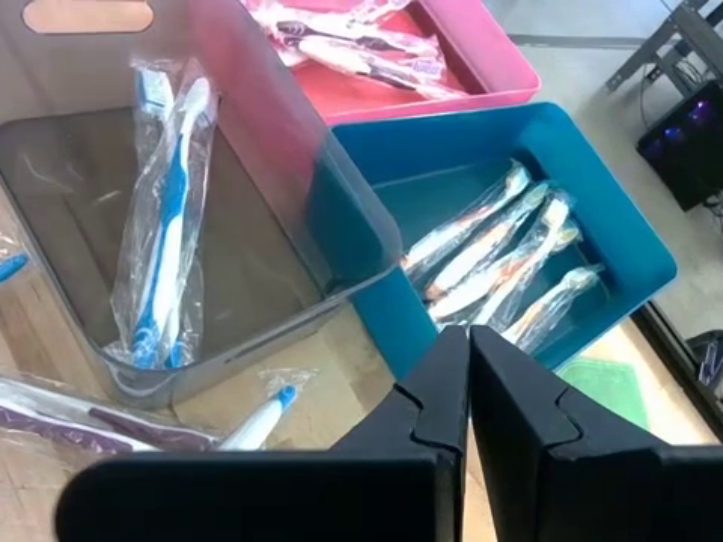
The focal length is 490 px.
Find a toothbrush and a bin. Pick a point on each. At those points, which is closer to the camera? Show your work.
Toothbrush: pixel (157, 331), depth ≈ 21.2 cm
Bin: pixel (298, 240), depth ≈ 31.0 cm
Comparison: 21.2 < 31.0
Closer: toothbrush
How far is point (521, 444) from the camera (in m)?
0.066
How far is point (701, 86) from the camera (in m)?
2.357
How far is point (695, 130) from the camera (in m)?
2.411
